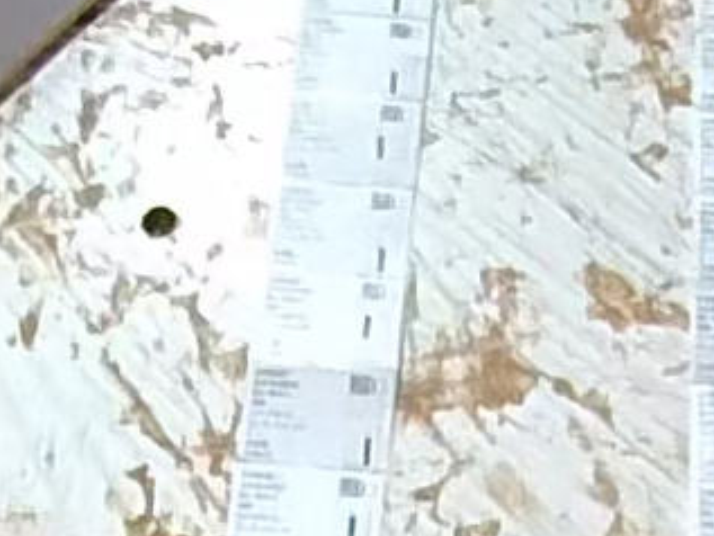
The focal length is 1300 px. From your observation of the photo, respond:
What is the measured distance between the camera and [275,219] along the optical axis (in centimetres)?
57.2

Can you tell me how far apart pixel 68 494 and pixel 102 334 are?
0.068 meters

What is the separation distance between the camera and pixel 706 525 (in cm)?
50.8

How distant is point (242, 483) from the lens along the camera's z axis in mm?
530

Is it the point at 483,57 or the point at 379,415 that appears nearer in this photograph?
the point at 379,415

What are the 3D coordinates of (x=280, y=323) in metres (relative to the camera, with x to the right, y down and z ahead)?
(-0.032, 0.023, 0.551)

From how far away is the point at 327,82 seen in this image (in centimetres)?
59.4

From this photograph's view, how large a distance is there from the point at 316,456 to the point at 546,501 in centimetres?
9.5

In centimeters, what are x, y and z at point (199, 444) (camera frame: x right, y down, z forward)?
(-6.4, 7.2, 53.7)

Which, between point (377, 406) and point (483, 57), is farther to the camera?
point (483, 57)

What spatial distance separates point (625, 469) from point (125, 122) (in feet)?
0.882

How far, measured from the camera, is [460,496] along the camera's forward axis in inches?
20.65

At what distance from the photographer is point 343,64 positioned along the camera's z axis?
59.6cm

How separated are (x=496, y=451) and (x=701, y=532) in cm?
8.7

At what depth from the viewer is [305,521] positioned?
52.3 cm

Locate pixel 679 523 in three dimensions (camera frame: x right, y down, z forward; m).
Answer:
(0.129, 0.102, 0.513)

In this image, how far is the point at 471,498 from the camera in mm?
524

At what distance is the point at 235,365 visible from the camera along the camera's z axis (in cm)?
54.7

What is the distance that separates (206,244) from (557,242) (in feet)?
0.502

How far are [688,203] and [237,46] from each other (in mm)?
218
